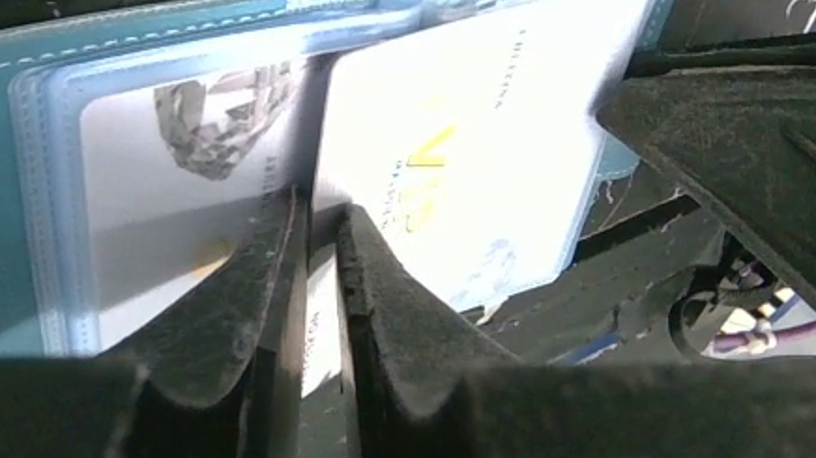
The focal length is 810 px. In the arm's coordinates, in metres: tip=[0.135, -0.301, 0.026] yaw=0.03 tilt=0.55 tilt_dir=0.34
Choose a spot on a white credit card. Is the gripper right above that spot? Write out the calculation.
White credit card: at (463, 137)
Going straight down, the gripper lands at: (302, 195)
Gap right in the picture: about 0.037 m
Gap up in the picture: about -0.001 m
Picture right, in the arm's axes = (cos(yaw), sin(yaw)) = (cos(0.03), sin(0.03)) = (1.000, 0.030)
Picture up, in the arm's axes = (-sin(yaw), cos(yaw)) = (-0.030, 1.000)
Move = gap right * picture right + gap up * picture up = 0.037 * (1.000, 0.030) + (-0.001) * (-0.030, 1.000) = (0.037, 0.000) m
Goal = tip + move = (0.135, -0.301) + (0.037, 0.000) = (0.172, -0.301) m
Length of the move = sqrt(0.037^2 + 0.000^2) = 0.037 m
Lined up (within 0.02 m)? 0.037 >= 0.02, so no
